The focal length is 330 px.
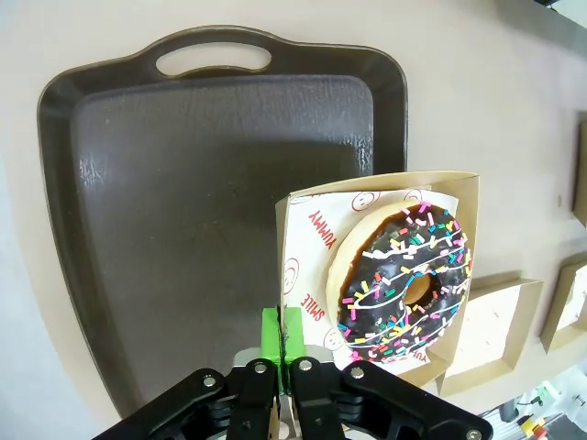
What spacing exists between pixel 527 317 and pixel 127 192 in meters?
0.465

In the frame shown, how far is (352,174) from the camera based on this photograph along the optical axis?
0.878ft

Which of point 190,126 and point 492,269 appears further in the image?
point 492,269

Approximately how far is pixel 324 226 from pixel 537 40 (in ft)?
1.136

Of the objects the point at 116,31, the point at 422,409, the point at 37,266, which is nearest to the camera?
the point at 422,409

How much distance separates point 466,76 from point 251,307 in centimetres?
29.1

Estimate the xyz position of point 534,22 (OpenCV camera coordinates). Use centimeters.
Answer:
(27.0, -22.5, 24.7)

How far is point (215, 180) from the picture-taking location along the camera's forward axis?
0.253 m

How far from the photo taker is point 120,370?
11.39 inches

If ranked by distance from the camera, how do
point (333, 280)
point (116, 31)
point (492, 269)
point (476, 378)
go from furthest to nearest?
point (476, 378) > point (492, 269) > point (116, 31) > point (333, 280)

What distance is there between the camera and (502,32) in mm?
248

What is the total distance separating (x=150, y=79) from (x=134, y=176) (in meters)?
0.078

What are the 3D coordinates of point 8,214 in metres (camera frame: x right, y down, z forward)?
(-0.269, -0.010, 0.231)

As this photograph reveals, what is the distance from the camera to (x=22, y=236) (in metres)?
0.240

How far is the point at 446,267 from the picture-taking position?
160 millimetres

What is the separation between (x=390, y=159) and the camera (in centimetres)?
25.6

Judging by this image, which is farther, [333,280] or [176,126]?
[176,126]

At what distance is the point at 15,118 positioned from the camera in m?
0.209

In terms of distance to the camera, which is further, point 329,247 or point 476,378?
point 476,378

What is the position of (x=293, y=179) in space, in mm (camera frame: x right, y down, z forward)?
(0, -36, 262)

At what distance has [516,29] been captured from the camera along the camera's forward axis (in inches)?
9.77

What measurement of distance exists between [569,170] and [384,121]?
0.910 feet

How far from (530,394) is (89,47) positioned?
3.590 feet
